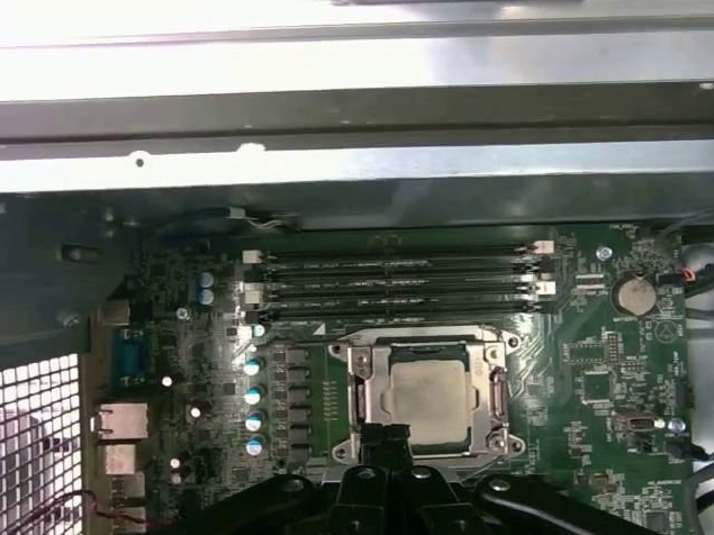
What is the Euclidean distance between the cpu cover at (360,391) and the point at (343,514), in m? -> Around 0.140m.
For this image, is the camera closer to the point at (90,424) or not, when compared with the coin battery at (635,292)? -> Yes
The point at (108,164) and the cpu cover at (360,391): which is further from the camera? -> The cpu cover at (360,391), by depth.
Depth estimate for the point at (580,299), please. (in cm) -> It's about 24.0cm away.
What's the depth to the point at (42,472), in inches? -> Roughly 6.8in from the viewpoint.
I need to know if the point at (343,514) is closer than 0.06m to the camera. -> No
